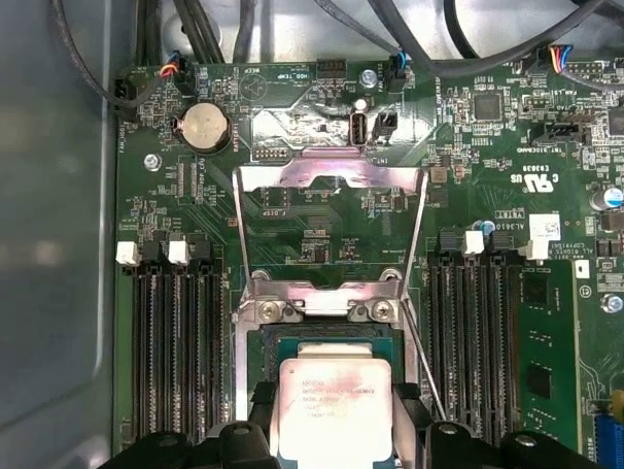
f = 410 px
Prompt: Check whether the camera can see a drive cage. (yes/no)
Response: No.

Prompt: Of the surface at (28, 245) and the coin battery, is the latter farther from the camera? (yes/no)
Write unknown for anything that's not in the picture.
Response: Yes.

